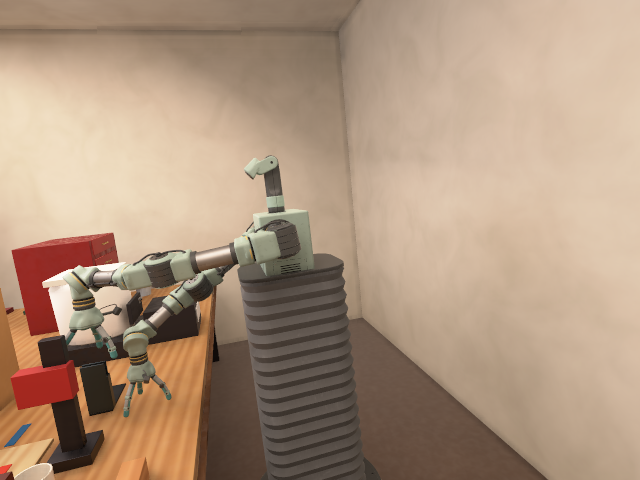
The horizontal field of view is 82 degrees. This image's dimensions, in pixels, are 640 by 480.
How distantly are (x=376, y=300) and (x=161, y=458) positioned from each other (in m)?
2.710

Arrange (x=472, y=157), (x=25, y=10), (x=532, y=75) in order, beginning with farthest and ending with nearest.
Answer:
(x=25, y=10) → (x=472, y=157) → (x=532, y=75)

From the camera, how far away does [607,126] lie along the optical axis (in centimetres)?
127.7

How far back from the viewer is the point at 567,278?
4.949ft

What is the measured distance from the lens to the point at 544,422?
1.729 metres

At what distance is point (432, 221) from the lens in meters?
2.437

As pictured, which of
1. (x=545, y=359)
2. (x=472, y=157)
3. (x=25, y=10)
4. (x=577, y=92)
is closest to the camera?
(x=577, y=92)

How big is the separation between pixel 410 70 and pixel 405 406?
2.237 metres

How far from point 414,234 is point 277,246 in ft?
5.877

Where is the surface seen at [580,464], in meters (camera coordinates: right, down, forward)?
(1.114, 0.960, 1.566)

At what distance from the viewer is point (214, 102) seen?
3.417 metres

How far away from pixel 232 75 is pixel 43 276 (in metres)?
2.295

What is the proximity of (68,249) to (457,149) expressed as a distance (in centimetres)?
243.0

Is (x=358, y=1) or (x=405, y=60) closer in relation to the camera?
(x=405, y=60)

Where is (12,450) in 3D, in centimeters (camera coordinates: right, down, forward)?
(-98.8, 67.7, 117.7)

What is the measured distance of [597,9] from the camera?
1258 millimetres

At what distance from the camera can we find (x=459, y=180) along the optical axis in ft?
6.906

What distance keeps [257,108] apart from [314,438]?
301.7cm

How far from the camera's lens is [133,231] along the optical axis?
3370mm

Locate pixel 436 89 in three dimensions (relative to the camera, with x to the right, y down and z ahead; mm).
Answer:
(701, -905, 2203)

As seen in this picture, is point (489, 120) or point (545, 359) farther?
point (489, 120)

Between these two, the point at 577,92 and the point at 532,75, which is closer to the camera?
the point at 577,92

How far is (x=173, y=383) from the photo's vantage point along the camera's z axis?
1.528m
